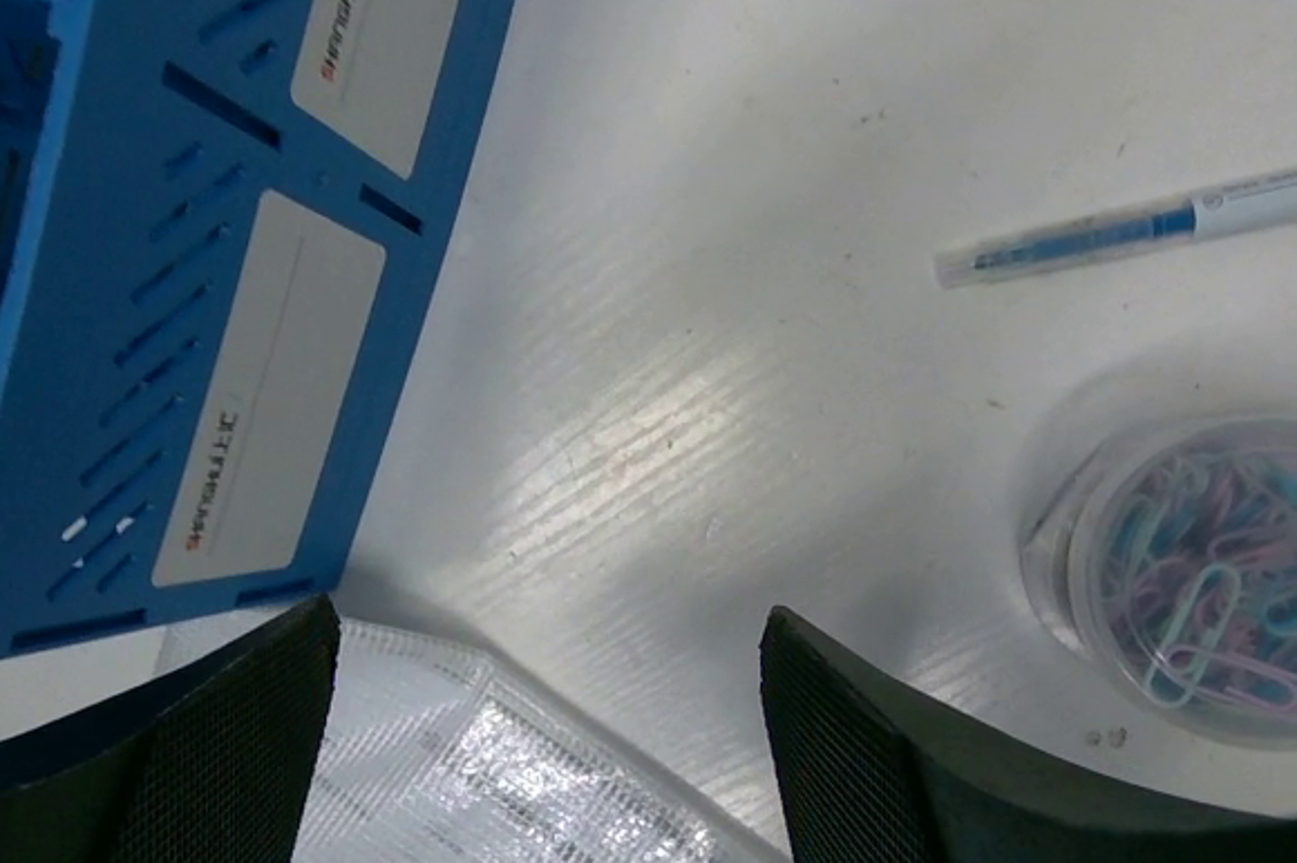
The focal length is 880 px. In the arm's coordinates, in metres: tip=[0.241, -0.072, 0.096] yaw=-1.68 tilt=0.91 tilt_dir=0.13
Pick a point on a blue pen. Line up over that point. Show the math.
Blue pen: pixel (1255, 204)
Spot straight below the gripper: (656, 577)
Offset right in the image ≈ 0.135 m
Offset up in the image ≈ 0.088 m
Image right, in the arm's axes = (cos(yaw), sin(yaw)) = (cos(-1.68), sin(-1.68)) = (-0.109, -0.994)
Image up, in the arm's axes = (-sin(yaw), cos(yaw)) = (0.994, -0.109)
Move = offset right × image right + offset up × image up = 0.135 × (-0.109, -0.994) + 0.088 × (0.994, -0.109) = (0.073, -0.144) m
New position = tip + move = (0.241, -0.072) + (0.073, -0.144) = (0.314, -0.216) m
Distance to move = √(0.073² + (-0.144)²) = 0.161 m
Lined up already (within 0.02 m)? 0.161 ≥ 0.02, so no
